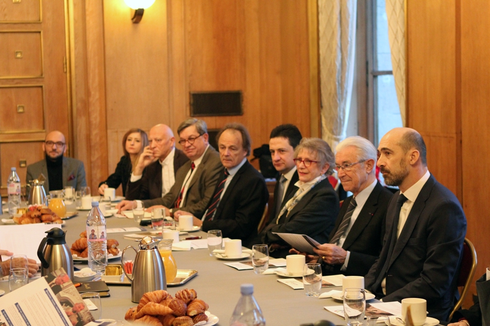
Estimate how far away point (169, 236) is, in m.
3.402
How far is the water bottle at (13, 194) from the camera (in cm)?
484.4
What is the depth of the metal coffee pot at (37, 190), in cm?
471.1
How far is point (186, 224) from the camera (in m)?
3.918
